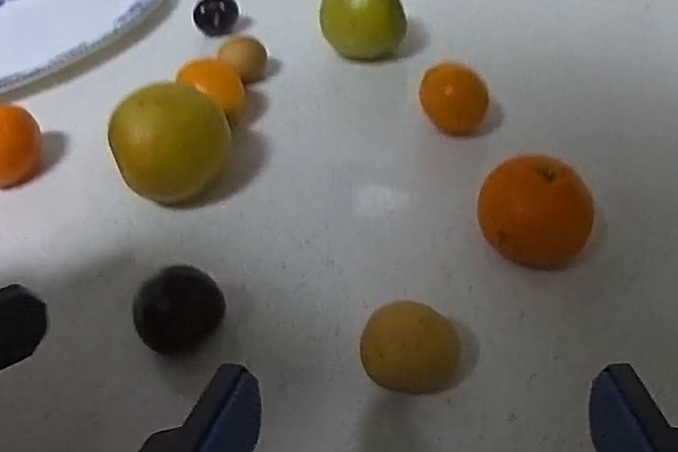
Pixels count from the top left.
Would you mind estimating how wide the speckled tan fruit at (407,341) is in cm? 2.9 cm
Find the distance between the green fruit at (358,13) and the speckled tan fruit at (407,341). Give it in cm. 19.1 cm
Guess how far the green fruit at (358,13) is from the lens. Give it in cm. 29.7 cm
